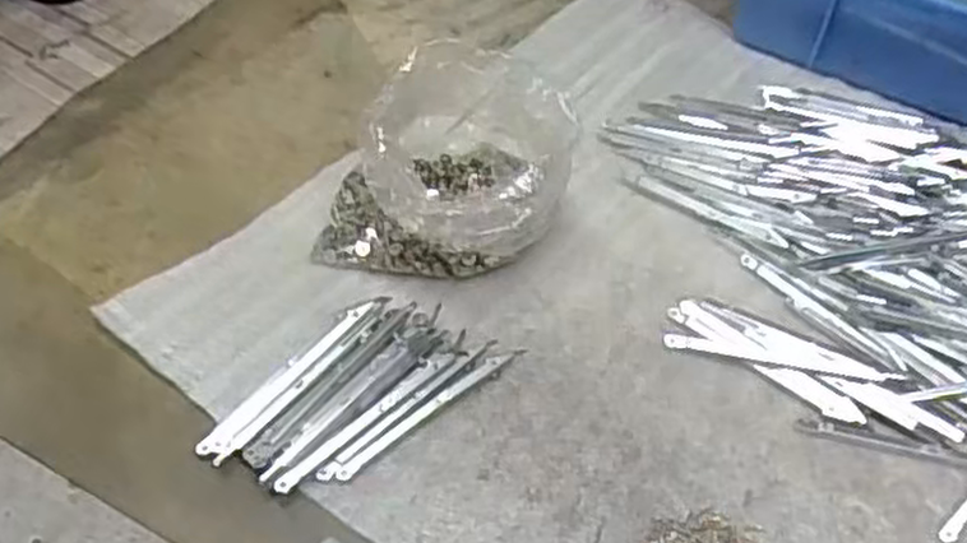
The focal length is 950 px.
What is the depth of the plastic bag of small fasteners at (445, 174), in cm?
43.3
